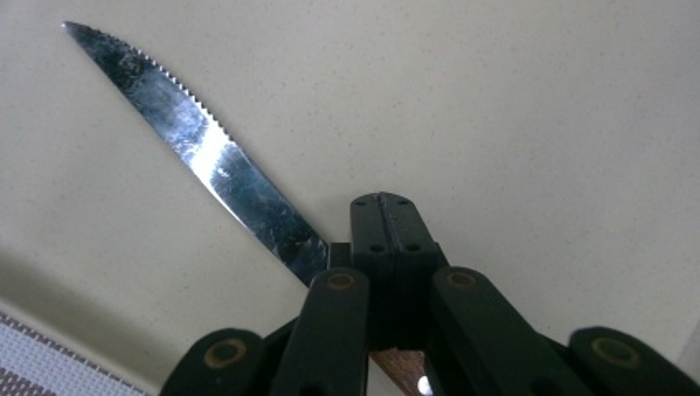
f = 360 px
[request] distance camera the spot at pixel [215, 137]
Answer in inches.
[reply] 4.7 in
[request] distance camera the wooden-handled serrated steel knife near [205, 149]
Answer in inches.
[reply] 4.6 in
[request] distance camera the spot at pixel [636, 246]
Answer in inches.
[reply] 5.3 in
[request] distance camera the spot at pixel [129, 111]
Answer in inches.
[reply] 4.6 in
